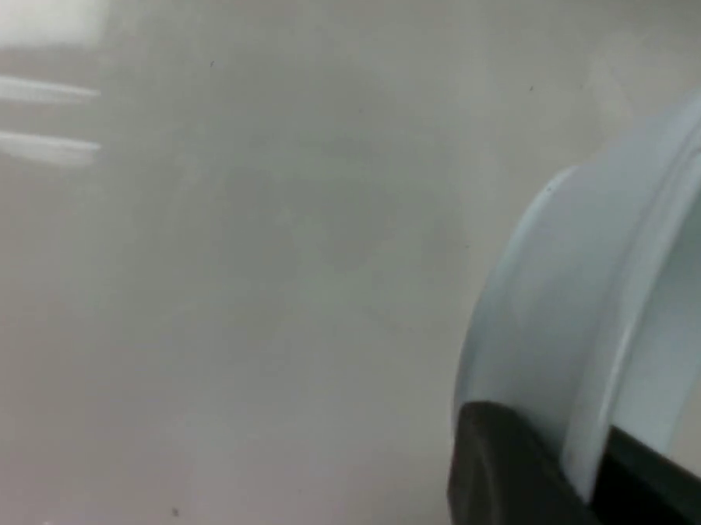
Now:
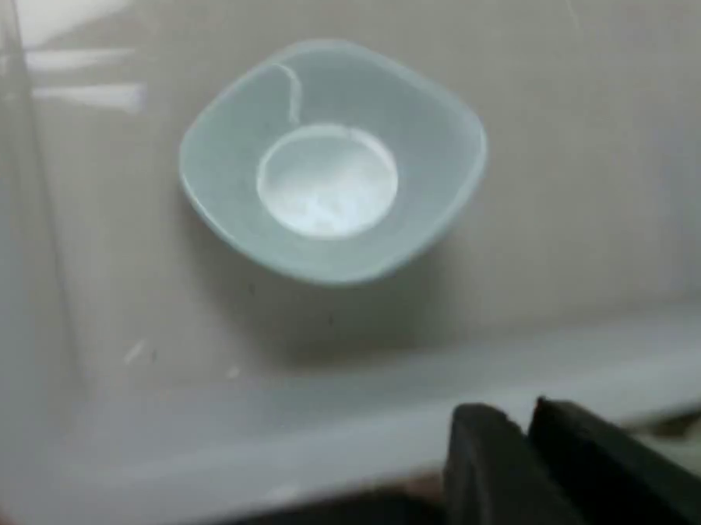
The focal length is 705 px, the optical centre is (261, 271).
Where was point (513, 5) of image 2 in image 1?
[584, 134]
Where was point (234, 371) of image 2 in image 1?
out of view
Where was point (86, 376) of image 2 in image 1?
out of view
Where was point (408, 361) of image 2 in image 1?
out of view
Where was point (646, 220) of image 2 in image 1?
out of view
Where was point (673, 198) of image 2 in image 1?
out of view
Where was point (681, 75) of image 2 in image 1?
out of view
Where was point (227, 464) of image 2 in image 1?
out of view
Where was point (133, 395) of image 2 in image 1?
out of view
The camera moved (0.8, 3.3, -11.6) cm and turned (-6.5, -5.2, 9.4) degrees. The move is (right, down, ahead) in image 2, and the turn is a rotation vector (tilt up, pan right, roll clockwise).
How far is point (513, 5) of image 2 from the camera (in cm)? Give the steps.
Same point in image 1: (584, 134)
Lens distortion: small
Corrected for the turn = (584, 134) rotated by (6.5, 5.2, -9.4) degrees = (641, -21)
Disparity in x = 641 − 513 = 128 px
Pixels from centre = 641 − 261 = 380 px
Depth = (focal length × move right − pixels from centre × move ahead) ÷ disparity = (705 × 0.8 − 380 × (-11.6)) ÷ 128 = (564 − (-4408)) ÷ 128 = 4972 ÷ 128 = 38.8 cm
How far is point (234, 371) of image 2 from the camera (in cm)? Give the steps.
Same point in image 1: out of view, so can't triangulate
Depth by eye ≈ 31.4 cm
